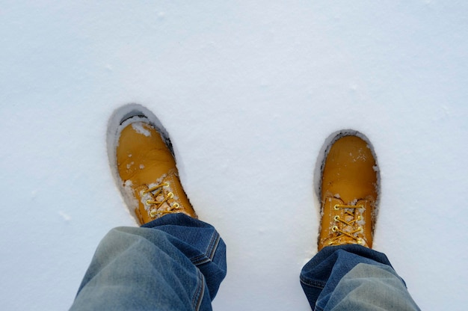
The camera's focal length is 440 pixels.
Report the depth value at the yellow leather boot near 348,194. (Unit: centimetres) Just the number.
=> 51.6
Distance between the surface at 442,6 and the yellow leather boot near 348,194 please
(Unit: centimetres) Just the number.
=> 23.2
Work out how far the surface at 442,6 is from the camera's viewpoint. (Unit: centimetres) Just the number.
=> 48.7
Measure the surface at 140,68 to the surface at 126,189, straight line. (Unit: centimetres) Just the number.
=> 14.2
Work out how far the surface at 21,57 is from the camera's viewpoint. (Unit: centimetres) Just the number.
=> 50.6
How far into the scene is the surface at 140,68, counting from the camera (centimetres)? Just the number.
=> 50.0
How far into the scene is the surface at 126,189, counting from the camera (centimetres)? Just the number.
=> 52.2
